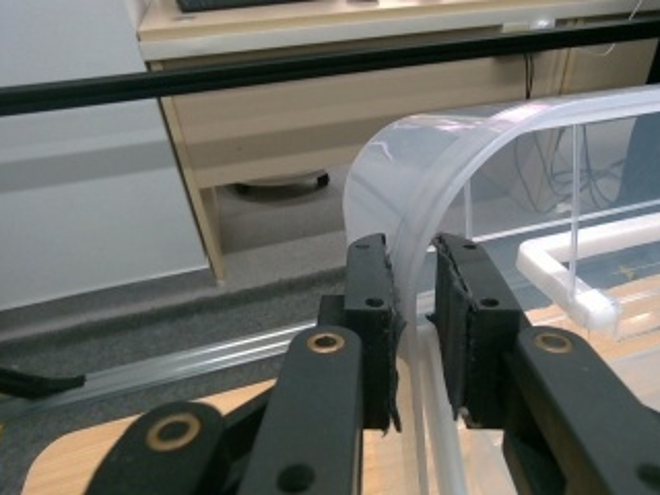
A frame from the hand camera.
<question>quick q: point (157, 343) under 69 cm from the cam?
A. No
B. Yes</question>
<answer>A</answer>
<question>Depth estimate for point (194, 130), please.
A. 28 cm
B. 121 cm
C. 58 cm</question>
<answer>B</answer>
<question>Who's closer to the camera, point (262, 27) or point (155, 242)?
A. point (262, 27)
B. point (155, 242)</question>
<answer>A</answer>
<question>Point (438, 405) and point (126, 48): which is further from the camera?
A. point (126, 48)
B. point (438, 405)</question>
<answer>A</answer>
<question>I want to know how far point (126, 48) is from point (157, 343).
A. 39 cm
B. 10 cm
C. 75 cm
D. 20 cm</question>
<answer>C</answer>
